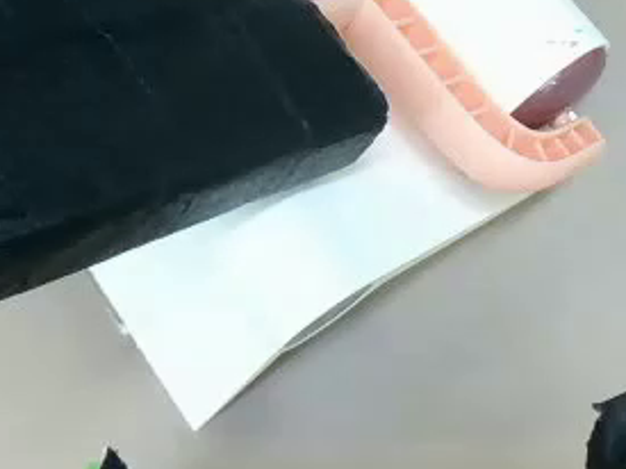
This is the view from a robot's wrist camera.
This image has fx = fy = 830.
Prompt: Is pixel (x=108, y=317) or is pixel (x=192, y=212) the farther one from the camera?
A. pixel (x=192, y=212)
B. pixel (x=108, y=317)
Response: B. pixel (x=108, y=317)

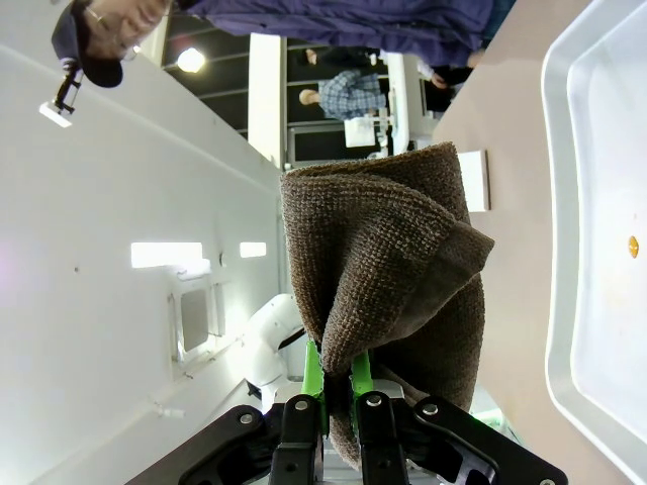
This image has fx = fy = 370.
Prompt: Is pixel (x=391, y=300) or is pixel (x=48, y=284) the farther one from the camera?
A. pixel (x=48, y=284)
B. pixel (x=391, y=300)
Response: A. pixel (x=48, y=284)

